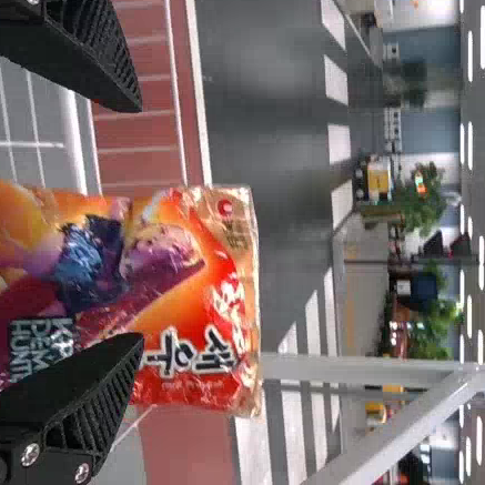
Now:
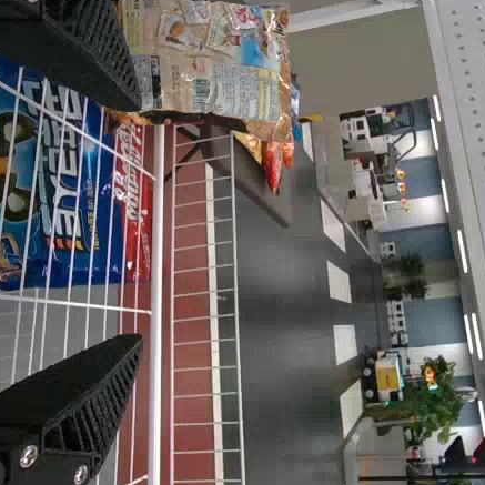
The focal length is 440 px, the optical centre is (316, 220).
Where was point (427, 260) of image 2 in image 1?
[431, 66]
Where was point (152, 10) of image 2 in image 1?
out of view
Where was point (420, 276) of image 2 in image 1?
[421, 84]
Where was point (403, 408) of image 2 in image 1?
[390, 207]
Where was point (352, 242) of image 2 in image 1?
[353, 39]
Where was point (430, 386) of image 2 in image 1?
[418, 190]
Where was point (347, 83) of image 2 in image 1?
out of view
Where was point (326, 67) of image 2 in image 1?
out of view
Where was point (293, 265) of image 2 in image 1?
[287, 58]
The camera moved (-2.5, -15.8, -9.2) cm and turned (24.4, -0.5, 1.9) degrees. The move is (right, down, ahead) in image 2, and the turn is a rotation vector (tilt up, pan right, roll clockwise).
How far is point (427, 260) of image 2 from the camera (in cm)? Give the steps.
Match in image 1: (431, 66)
Lens distortion: small
With the camera's turn undone = (431, 66) rotated by (-24.4, 0.5, -1.9) degrees = (427, 256)
Disparity in y = 256 − 260 = -4 px, too small to triangulate
Estimated depth ≈ 914.4 cm
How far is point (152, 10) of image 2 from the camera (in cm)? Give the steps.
Match in image 1: out of view, so can't triangulate
Estimated depth ≈ 46.1 cm
